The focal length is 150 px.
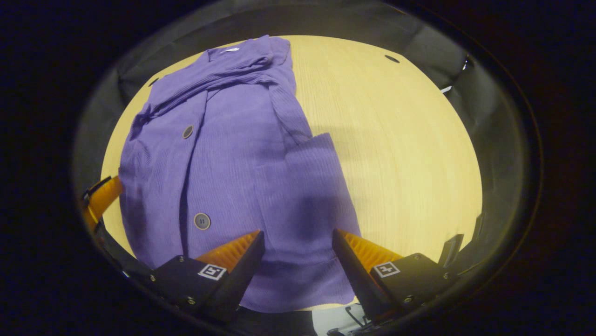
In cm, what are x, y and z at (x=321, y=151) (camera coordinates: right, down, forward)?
(2.1, -2.1, 13.6)

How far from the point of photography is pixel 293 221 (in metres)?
0.128

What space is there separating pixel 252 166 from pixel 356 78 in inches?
9.00

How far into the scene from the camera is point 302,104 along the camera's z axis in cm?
17.3

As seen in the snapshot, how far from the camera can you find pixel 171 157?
139mm

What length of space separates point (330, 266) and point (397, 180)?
5.04 inches

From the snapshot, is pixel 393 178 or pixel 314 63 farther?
pixel 314 63

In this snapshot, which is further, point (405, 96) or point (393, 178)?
point (405, 96)

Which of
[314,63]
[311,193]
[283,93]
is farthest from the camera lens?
[314,63]

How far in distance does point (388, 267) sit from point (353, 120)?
175 mm

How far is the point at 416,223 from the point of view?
0.131m

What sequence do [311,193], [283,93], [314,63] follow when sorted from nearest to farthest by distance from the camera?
[311,193] → [283,93] → [314,63]

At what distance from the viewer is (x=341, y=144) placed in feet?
0.516

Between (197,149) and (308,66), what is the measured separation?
22.8cm

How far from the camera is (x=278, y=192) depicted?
13.5 centimetres

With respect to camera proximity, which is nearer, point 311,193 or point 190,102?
point 311,193

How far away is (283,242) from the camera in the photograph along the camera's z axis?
0.124 m

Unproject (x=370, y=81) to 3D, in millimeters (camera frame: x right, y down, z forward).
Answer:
(123, -174, 191)

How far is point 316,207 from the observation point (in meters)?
0.129

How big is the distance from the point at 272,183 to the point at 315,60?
0.263 m

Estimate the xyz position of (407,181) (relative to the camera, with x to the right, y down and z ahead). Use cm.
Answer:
(13.0, 1.3, 14.5)

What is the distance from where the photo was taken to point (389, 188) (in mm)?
143

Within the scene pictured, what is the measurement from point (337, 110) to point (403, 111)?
119 mm
